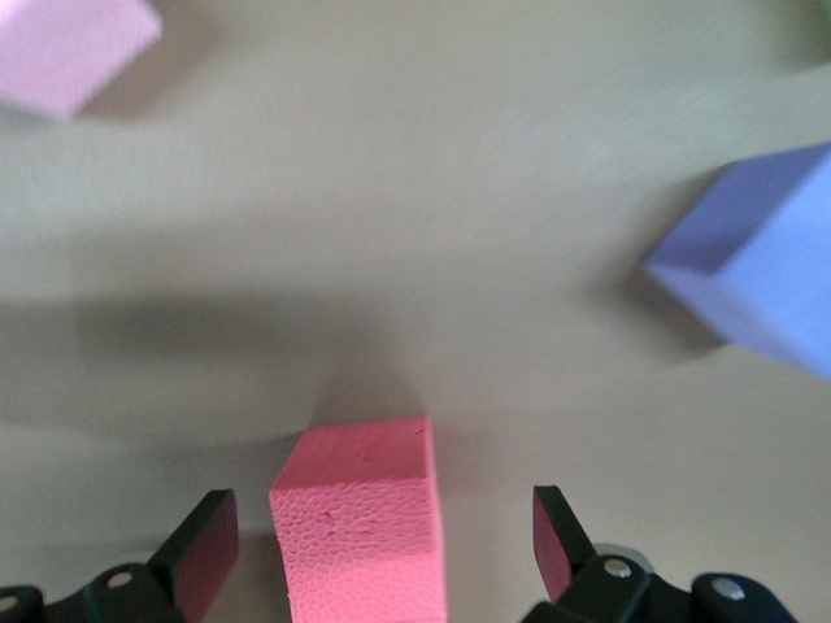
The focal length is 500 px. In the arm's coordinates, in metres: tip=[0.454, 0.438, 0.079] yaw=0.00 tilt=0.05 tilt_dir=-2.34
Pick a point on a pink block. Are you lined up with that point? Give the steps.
Pink block: pixel (356, 512)
Going straight down, the gripper lands at: (393, 448)
Offset right in the image ≈ -0.013 m
Offset up in the image ≈ -0.018 m
Image right, in the arm's axes = (cos(yaw), sin(yaw)) = (cos(0.00), sin(0.00)) = (1.000, 0.000)
Image up, in the arm's axes = (-sin(yaw), cos(yaw)) = (0.000, 1.000)
Move = offset right * image right + offset up * image up = -0.013 * (1.000, 0.000) + (-0.018) * (0.000, 1.000) = (-0.013, -0.018) m
Goal = tip + move = (0.454, 0.438) + (-0.013, -0.018) = (0.441, 0.420) m
Length of the move = sqrt((-0.013)^2 + (-0.018)^2) = 0.022 m
Lined up (within 0.02 m)? 0.022 >= 0.02, so no
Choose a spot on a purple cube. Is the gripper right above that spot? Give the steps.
Purple cube: pixel (745, 260)
Going straight down, the gripper lands at: (393, 448)
Offset right in the image ≈ 0.124 m
Offset up in the image ≈ 0.075 m
Image right, in the arm's axes = (cos(yaw), sin(yaw)) = (cos(0.00), sin(0.00)) = (1.000, 0.000)
Image up, in the arm's axes = (-sin(yaw), cos(yaw)) = (0.000, 1.000)
Move = offset right * image right + offset up * image up = 0.124 * (1.000, 0.000) + 0.075 * (0.000, 1.000) = (0.124, 0.075) m
Goal = tip + move = (0.454, 0.438) + (0.124, 0.075) = (0.578, 0.513) m
Length of the move = sqrt(0.124^2 + 0.075^2) = 0.145 m
Lined up (within 0.02 m)? 0.145 >= 0.02, so no
